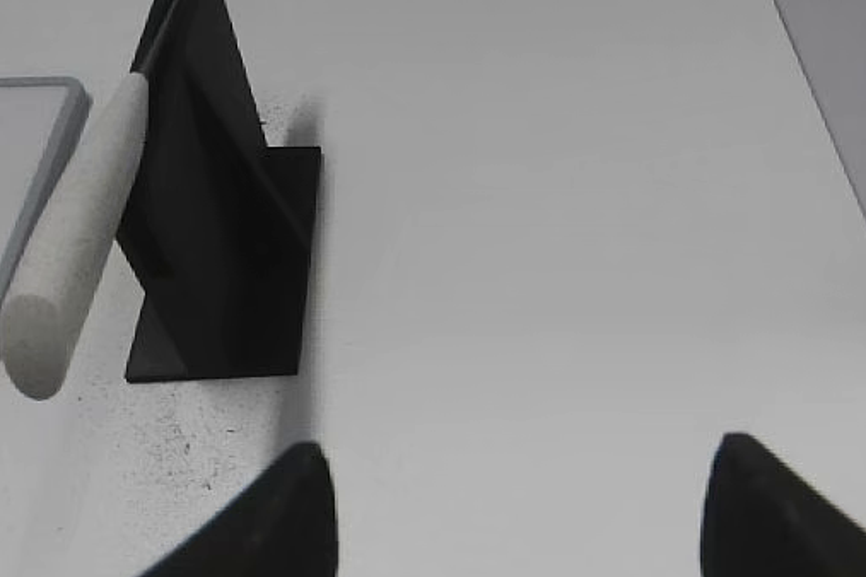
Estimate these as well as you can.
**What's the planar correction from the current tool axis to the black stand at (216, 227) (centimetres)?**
left: 13.3, then down: 3.9

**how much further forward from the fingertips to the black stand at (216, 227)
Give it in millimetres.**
264

